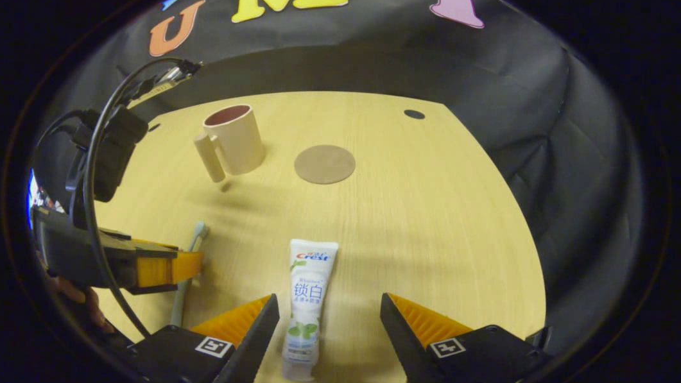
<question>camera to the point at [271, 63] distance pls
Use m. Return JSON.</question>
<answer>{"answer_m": 0.484}</answer>
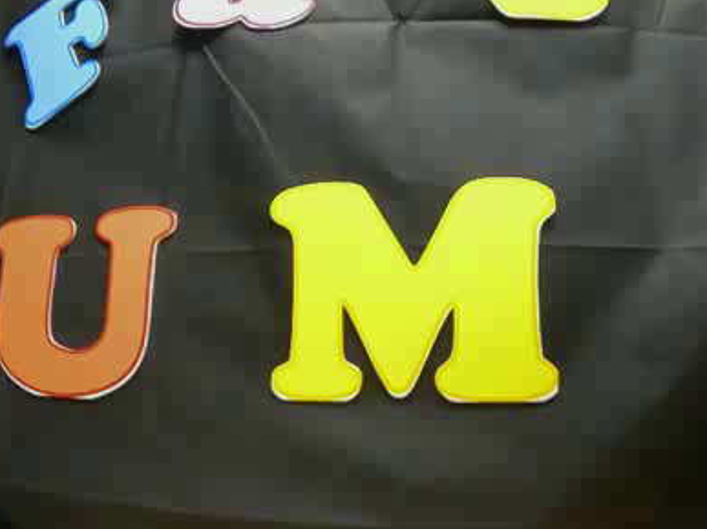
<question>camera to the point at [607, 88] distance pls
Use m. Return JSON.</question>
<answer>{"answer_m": 0.783}</answer>
